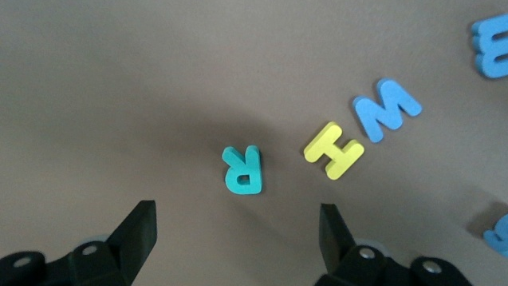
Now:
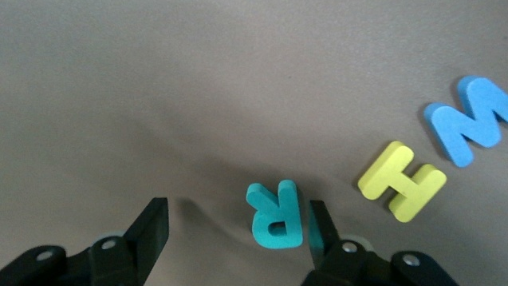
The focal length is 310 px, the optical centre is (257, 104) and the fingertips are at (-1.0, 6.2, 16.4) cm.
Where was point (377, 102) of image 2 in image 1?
[320, 92]
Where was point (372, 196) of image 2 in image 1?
[311, 159]
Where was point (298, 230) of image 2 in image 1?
[258, 181]
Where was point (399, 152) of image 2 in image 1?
[331, 130]
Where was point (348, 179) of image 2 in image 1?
[296, 147]
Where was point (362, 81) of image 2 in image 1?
[310, 76]
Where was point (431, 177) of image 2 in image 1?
[353, 149]
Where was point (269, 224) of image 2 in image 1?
[237, 176]
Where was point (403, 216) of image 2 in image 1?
[333, 175]
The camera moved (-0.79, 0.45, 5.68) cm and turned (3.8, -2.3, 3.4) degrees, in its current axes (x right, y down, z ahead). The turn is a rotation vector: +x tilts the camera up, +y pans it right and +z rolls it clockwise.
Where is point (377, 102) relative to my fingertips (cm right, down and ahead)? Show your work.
Same point in image 1: (320, 92)
Lens distortion: small
With the camera's turn undone = (320, 92) rotated by (-3.8, 2.3, -3.4) degrees = (333, 108)
Disparity in x = 333 − 377 = -44 px
Pixels from centre = 333 − 257 = 76 px
Depth = (focal length × move right − pixels from centre × move ahead) / disparity = (310 × (-0.79) − 76 × 5.68) / (-44) = (-244.9 − 431.68) / (-44) = -676.58 / (-44) = 15.4 cm
Right of the camera = (x − centre x) × depth / focal length = (377 − 257) × 15.4 / 310 = 6.0 cm
Down from the camera = (y − centre y) × depth / focal length = (102 − 104) × 15.4 / 310 = -0.1 cm
Offset = (right, down, depth) − fingertips = (6.0, -0.1, 15.4) − (-1.0, 6.2, 16.4) = (7.0, -6.3, -1.0) cm
Between the fingers? no
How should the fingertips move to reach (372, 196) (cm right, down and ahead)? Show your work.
Same point in image 1: (311, 159)
Lens distortion: small
With the camera's turn undone = (311, 159) rotated by (-3.8, 2.3, -3.4) degrees = (329, 177)
Disparity in x = 329 − 372 = -43 px
Pixels from centre = 329 − 257 = 72 px
Depth = (focal length × move right − pixels from centre × move ahead) / disparity = (310 × (-0.79) − 72 × 5.68) / (-43) = (-244.9 − 408.96) / (-43) = -653.86 / (-43) = 15.2 cm
Right of the camera = (x − centre x) × depth / focal length = (372 − 257) × 15.2 / 310 = 5.6 cm
Down from the camera = (y − centre y) × depth / focal length = (196 − 104) × 15.2 / 310 = 4.5 cm
Offset = (right, down, depth) − fingertips = (5.6, 4.5, 15.2) − (-1.0, 6.2, 16.4) = (6.6, -1.7, -1.2) cm
Between the fingers? no
